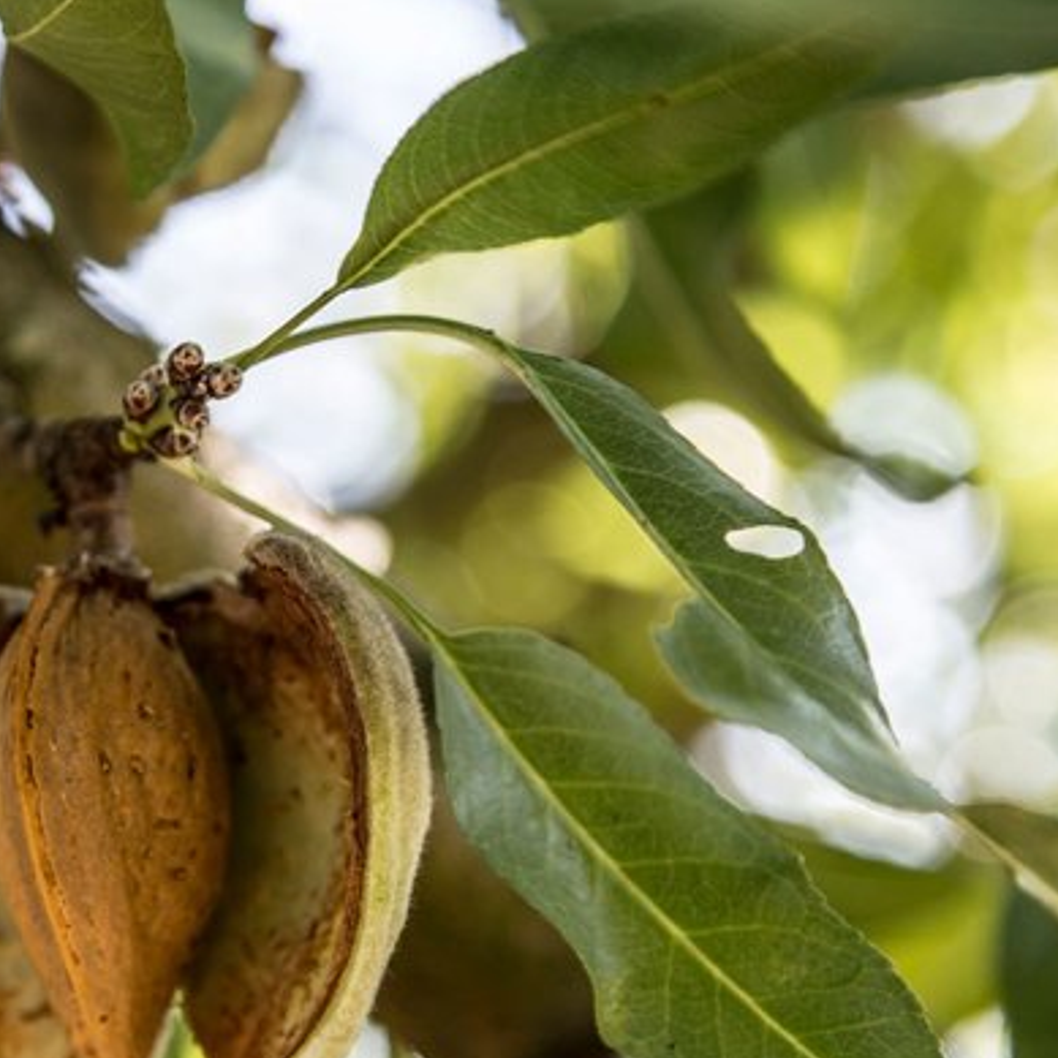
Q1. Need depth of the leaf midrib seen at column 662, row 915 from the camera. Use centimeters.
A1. 23.5

